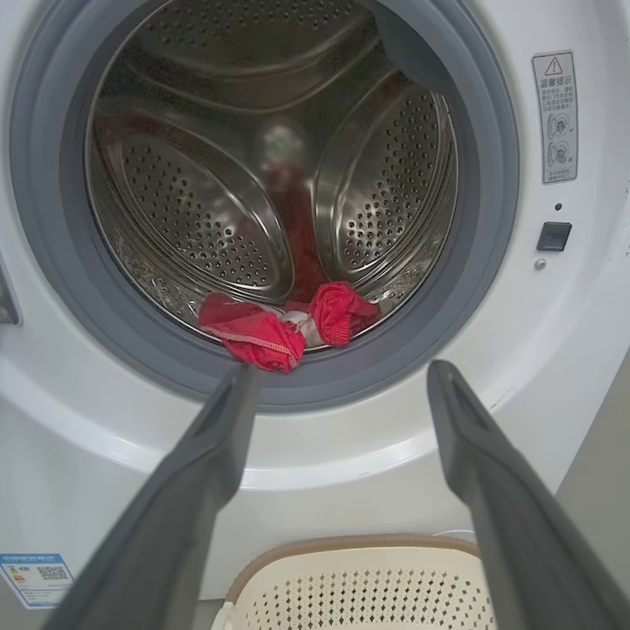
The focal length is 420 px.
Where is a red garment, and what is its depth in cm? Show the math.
Pixel: (343, 313)
Opposite edges: (317, 291), (357, 332)
Apparent span = √((357 − 317)² + (332 − 291)²) = 57 px
Actual span ≈ 5.8 cm
Depth = focal length × actual span ÷ apparent span = 420 × 5.8 ÷ 57 = 42.7 cm
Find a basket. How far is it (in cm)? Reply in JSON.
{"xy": [370, 583], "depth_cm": 48.5}
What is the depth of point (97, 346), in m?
0.327
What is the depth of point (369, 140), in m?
0.577
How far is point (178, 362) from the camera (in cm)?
34.7
